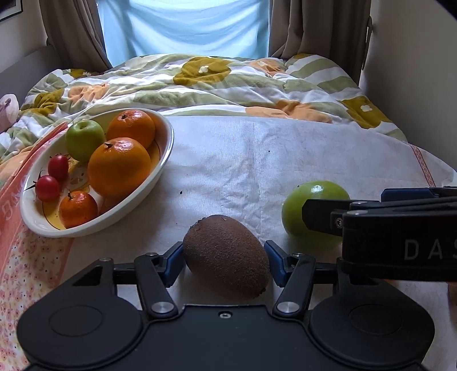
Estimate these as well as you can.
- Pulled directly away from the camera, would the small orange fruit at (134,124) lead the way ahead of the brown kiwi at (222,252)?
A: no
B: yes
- B
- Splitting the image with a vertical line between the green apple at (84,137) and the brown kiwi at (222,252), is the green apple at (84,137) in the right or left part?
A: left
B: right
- A
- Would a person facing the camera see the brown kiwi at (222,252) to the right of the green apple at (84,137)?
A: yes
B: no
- B
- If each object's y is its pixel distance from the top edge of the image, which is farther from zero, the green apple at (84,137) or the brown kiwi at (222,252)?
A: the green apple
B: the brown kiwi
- B
